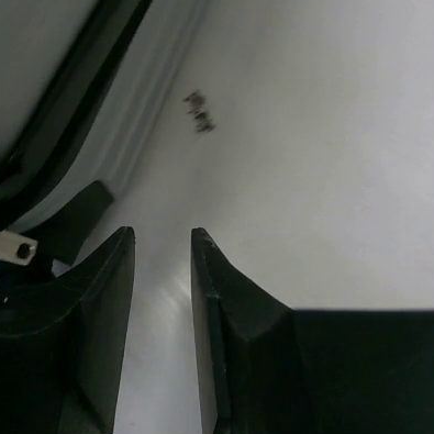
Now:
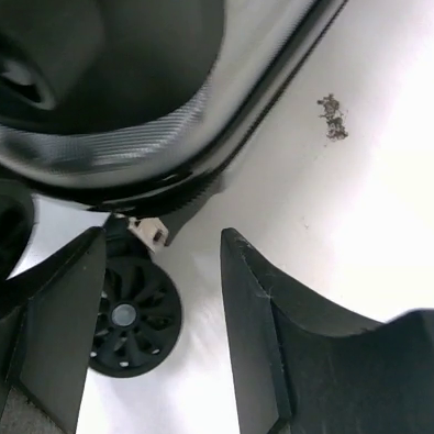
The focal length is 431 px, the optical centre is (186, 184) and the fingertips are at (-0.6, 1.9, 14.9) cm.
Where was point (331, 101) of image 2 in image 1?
[197, 97]
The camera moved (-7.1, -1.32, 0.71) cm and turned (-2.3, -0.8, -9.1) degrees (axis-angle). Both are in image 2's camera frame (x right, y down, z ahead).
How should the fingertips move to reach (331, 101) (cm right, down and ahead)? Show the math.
Same point in image 1: (197, 97)
Lens distortion: small
With the camera's turn undone = (197, 97) rotated by (2.3, 0.8, 9.1) degrees = (218, 82)
Disparity in x = 218 - 331 = -113 px
Pixels from centre = 218 - 186 = 32 px
Depth = (focal length * move right - pixels from centre * move ahead) / disparity = (431 * (-7.1) - 32 * 0.71) / (-113) = (-3060.1 - 22.72) / (-113) = -3082.82 / (-113) = 27.3 cm
Right of the camera = (x - centre x) * depth / focal length = (331 - 186) * 27.3 / 431 = 9.2 cm
Down from the camera = (y - centre y) * depth / focal length = (101 - 184) * 27.3 / 431 = -5.3 cm
From the fingertips = (right, down, depth) - fingertips = (9.2, -5.3, 27.3) - (-0.6, 1.9, 14.9) = (9.8, -7.2, 12.4) cm
Is that point where the fingertips would close? no
